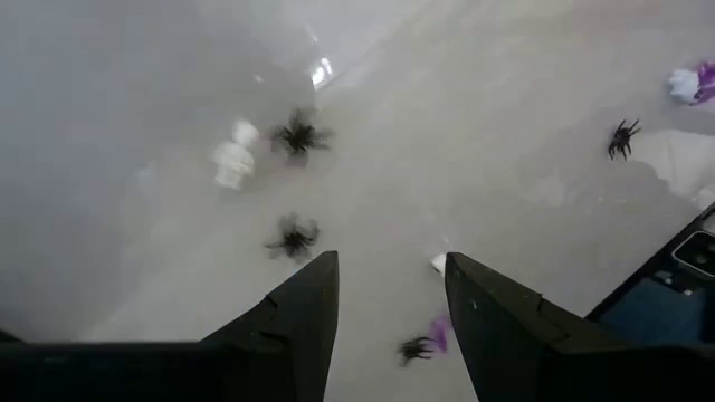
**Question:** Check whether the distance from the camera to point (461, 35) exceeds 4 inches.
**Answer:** yes

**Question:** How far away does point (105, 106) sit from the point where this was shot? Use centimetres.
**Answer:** 16.4 centimetres

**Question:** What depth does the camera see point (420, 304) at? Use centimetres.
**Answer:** 28.3 centimetres

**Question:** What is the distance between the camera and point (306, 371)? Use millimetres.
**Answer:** 68 millimetres

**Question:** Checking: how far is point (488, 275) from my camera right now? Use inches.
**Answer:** 3.5 inches

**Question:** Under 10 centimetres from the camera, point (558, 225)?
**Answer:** no

